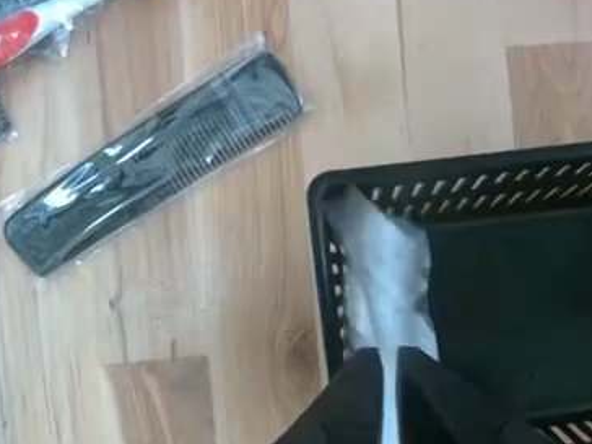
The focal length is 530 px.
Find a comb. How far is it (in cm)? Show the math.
Location: (243, 106)
Opposite edges: (15, 250), (289, 78)
Span in pixels = √((289 - 15)² + (250 - 78)²) = 324 px
True span ≈ 12.6 cm
Distance from the camera = focal length · true span / span in pixels = 530 · 12.6 / 324 = 20.6 cm
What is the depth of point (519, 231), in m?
0.21
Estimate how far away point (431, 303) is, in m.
0.21
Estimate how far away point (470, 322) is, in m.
0.21
